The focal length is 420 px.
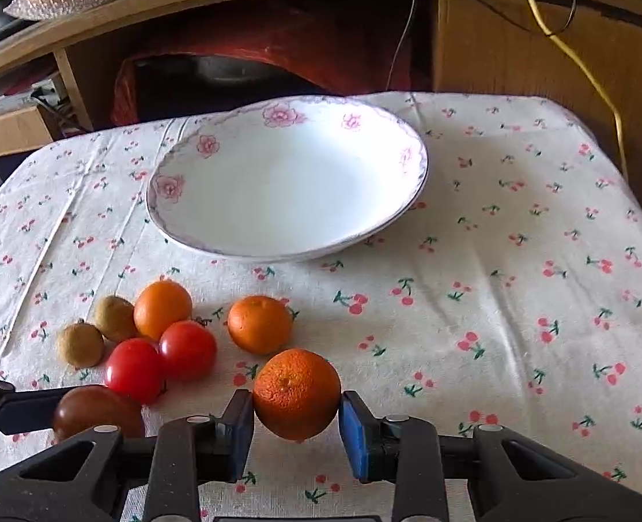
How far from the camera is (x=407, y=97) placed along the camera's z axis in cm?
35.7

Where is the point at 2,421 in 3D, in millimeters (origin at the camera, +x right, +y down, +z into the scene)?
(-129, 62, 129)

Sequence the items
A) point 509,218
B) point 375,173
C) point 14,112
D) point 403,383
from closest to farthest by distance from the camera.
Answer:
point 403,383 → point 509,218 → point 375,173 → point 14,112

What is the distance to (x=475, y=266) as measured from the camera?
0.232m

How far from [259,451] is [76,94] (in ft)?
1.508

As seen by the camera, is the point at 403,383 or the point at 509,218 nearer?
the point at 403,383

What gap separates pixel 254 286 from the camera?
240mm

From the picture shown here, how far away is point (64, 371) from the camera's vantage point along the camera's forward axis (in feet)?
0.667

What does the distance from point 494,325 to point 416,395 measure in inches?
2.24

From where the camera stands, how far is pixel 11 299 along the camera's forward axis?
0.807 feet

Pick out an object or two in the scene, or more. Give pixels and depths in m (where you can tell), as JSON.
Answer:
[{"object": "glass dish", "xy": [67, 1]}, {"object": "white bowl", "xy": [177, 191], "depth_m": 0.280}, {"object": "small orange", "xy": [162, 310], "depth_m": 0.206}, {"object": "tangerine", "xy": [295, 392], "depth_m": 0.129}, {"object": "counter", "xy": [528, 247], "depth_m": 0.237}]

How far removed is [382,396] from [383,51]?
44.7 cm

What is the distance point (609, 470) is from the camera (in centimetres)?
14.0

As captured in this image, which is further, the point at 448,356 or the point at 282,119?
the point at 282,119

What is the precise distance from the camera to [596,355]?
0.181 metres

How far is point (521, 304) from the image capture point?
21.0 cm

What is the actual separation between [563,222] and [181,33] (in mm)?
463

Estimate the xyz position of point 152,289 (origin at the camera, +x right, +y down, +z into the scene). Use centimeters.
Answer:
(-8.7, 1.4, 21.0)
